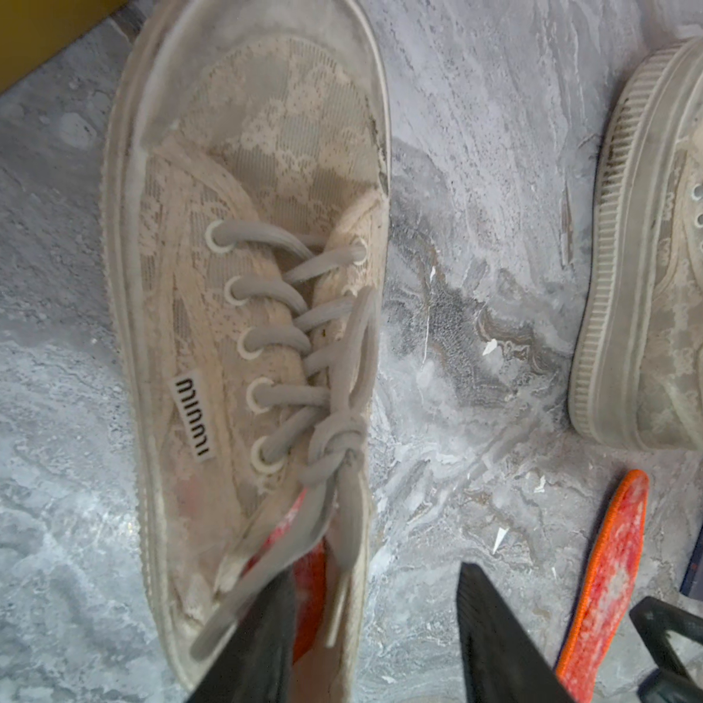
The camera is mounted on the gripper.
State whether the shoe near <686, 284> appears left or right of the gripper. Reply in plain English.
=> For alignment with the shoe near <686, 284>, the direction of travel is right.
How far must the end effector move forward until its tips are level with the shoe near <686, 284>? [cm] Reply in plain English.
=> The shoe near <686, 284> lies ahead of the gripper tips, along the gripper axis, by 16.6 centimetres.
